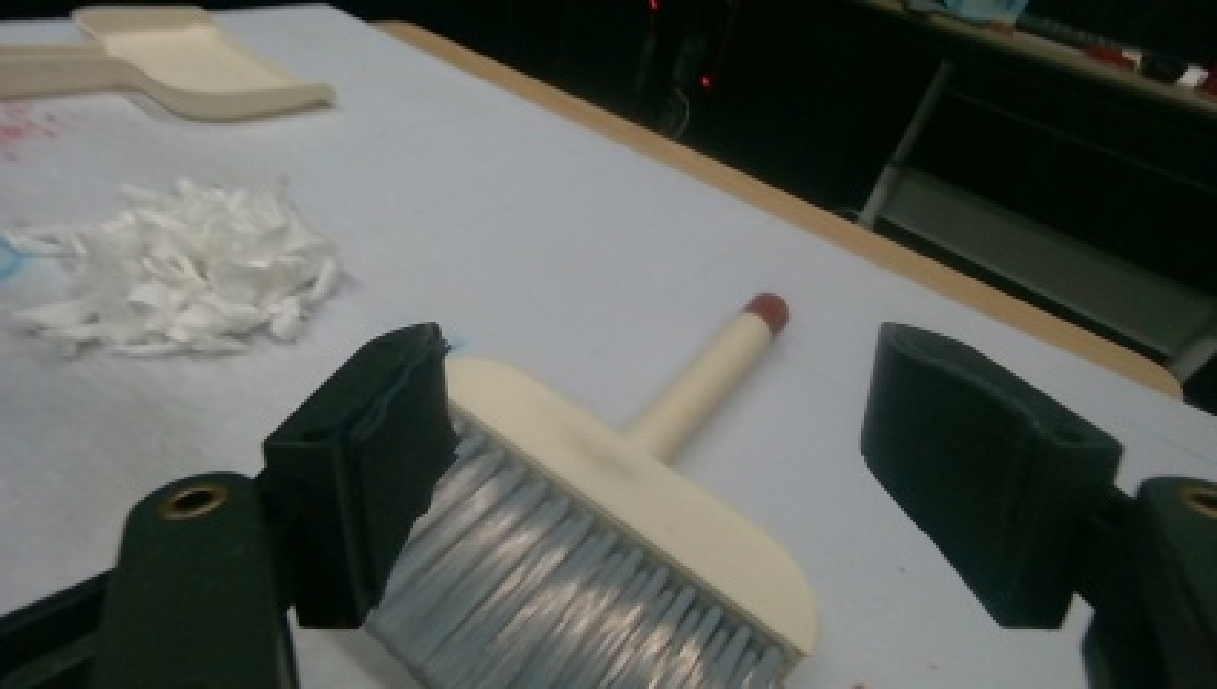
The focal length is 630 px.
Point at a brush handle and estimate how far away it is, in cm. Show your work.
Position in the image: (681, 409)
Opposite edges: (694, 358), (729, 389)
Size in pixels = sqrt((729 - 694)**2 + (389 - 358)**2) = 47 px
Physical size ~ 2.1 cm
Distance from the camera = focal length * physical size / size in pixels = 630 * 2.1 / 47 = 28.1 cm
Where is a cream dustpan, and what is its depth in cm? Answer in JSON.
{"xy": [162, 53], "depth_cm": 45.9}
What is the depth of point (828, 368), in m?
0.324
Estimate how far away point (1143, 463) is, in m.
0.317
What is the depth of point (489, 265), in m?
0.332
